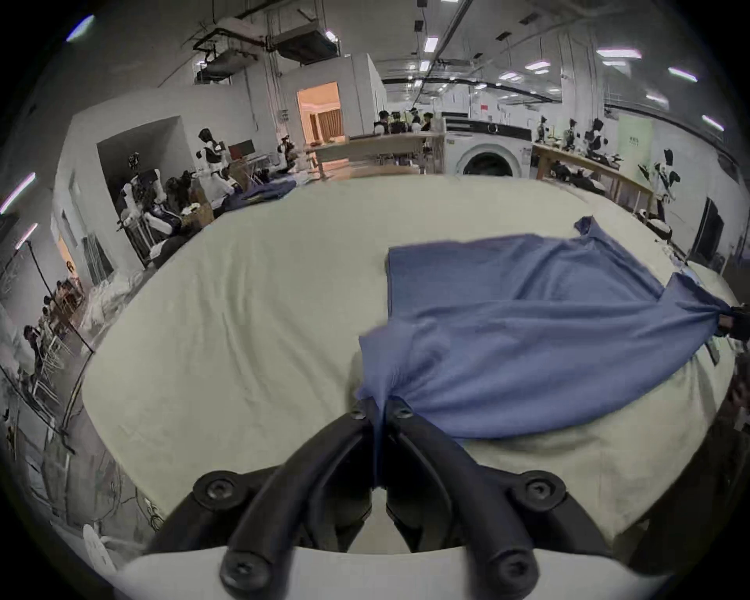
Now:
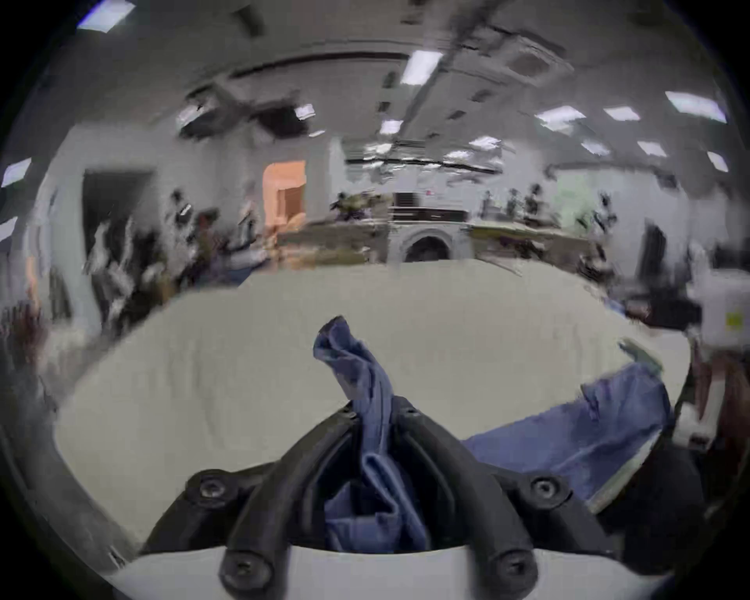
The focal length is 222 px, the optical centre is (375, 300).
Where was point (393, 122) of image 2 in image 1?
[432, 40]
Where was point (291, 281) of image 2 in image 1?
[339, 192]
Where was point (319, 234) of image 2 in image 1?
[365, 146]
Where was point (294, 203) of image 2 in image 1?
[332, 127]
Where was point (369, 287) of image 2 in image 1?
[430, 194]
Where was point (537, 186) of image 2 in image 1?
[598, 122]
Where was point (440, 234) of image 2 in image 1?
[500, 151]
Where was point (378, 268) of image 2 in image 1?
[437, 178]
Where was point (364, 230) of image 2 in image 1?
[415, 142]
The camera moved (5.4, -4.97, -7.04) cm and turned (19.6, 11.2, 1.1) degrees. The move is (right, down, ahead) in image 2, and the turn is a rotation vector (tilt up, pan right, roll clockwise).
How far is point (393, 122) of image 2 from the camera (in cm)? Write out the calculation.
Match in image 1: (432, 40)
Lens distortion: too large to triangulate
Depth ≈ 537.1 cm
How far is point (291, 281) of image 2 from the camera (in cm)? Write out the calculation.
Match in image 1: (339, 192)
Lens distortion: too large to triangulate
Depth ≈ 87.9 cm
